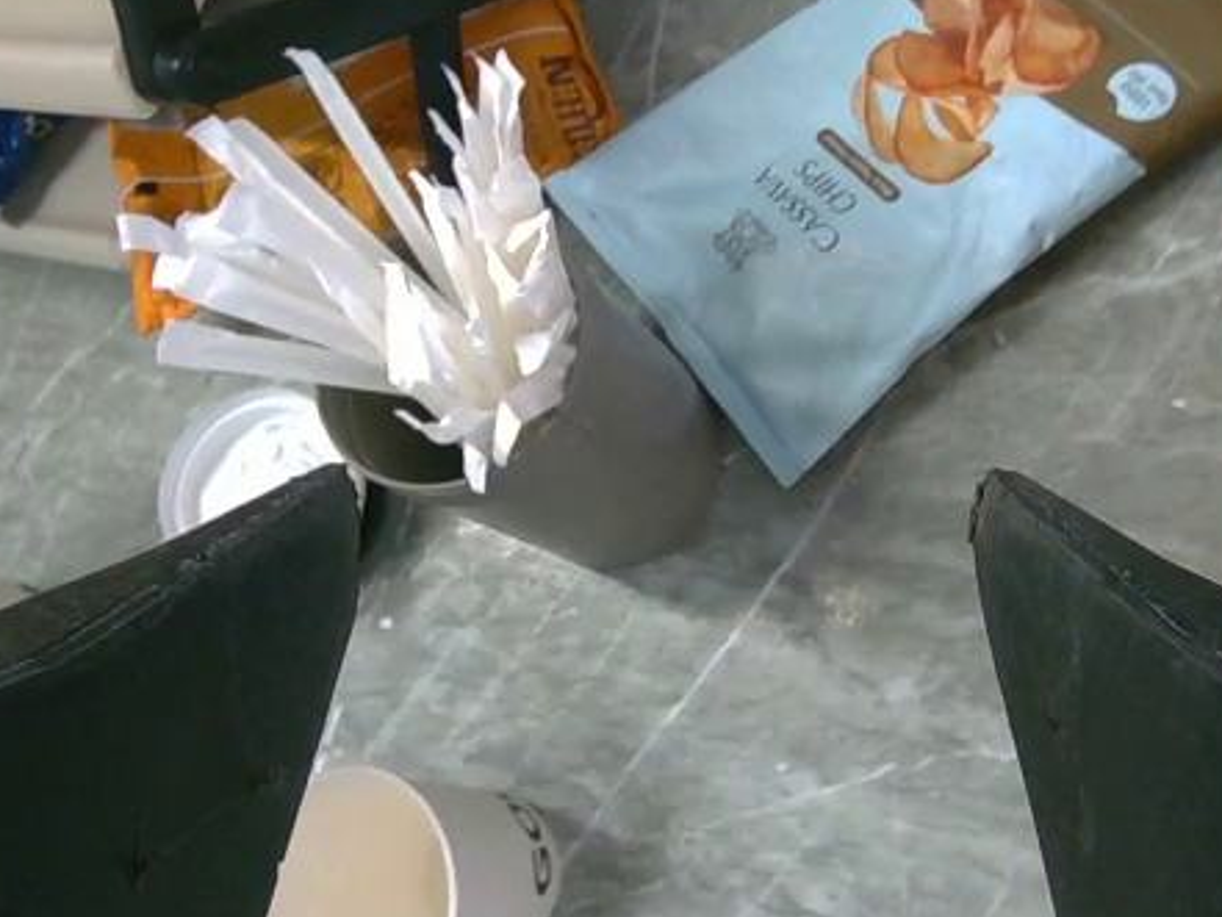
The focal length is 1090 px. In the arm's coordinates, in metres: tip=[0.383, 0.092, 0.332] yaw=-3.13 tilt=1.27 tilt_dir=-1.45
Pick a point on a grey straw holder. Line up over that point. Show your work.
Grey straw holder: pixel (608, 480)
Going straight down, the gripper lands at: (958, 686)
Error right in the image: about -0.108 m
Error up in the image: about 0.067 m
Image right, in the arm's axes = (cos(yaw), sin(yaw)) = (cos(-3.13), sin(-3.13)) = (-1.000, -0.012)
Image up, in the arm's axes = (-sin(yaw), cos(yaw)) = (0.012, -1.000)
Move = error right * image right + error up * image up = -0.108 * (-1.000, -0.012) + 0.067 * (0.012, -1.000) = (0.109, -0.066) m
Target = tip + move = (0.383, 0.092) + (0.109, -0.066) = (0.492, 0.026) m
Length of the move = sqrt(0.109^2 + (-0.066)^2) = 0.127 m
Already lined up (within 0.02 m)? 0.127 >= 0.02, so no
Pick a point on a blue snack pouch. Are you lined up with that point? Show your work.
Blue snack pouch: pixel (835, 195)
Going straight down, the gripper lands at: (958, 686)
Error right in the image: about -0.034 m
Error up in the image: about 0.207 m
Image right, in the arm's axes = (cos(yaw), sin(yaw)) = (cos(-3.13), sin(-3.13)) = (-1.000, -0.012)
Image up, in the arm's axes = (-sin(yaw), cos(yaw)) = (0.012, -1.000)
Move = error right * image right + error up * image up = -0.034 * (-1.000, -0.012) + 0.207 * (0.012, -1.000) = (0.036, -0.207) m
Target = tip + move = (0.383, 0.092) + (0.036, -0.207) = (0.419, -0.115) m
Length of the move = sqrt(0.036^2 + (-0.207)^2) = 0.210 m
Lined up (within 0.02 m)? 0.210 >= 0.02, so no
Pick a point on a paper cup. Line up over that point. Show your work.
Paper cup: pixel (411, 882)
Going straight down, the gripper lands at: (958, 686)
Error right in the image: about -0.215 m
Error up in the image: about -0.075 m
Image right, in the arm's axes = (cos(yaw), sin(yaw)) = (cos(-3.13), sin(-3.13)) = (-1.000, -0.012)
Image up, in the arm's axes = (-sin(yaw), cos(yaw)) = (0.012, -1.000)
Move = error right * image right + error up * image up = -0.215 * (-1.000, -0.012) + (-0.075) * (0.012, -1.000) = (0.214, 0.078) m
Target = tip + move = (0.383, 0.092) + (0.214, 0.078) = (0.597, 0.170) m
Length of the move = sqrt(0.214^2 + 0.078^2) = 0.228 m
Already lined up (within 0.02 m)? 0.228 >= 0.02, so no
